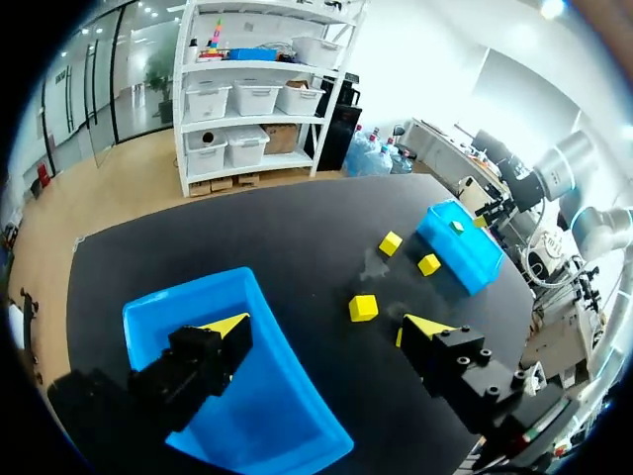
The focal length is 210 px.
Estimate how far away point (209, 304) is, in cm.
22.1
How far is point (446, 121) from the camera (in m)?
2.642
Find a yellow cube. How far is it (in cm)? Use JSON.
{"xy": [363, 307], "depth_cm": 27.6}
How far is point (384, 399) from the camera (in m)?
0.217
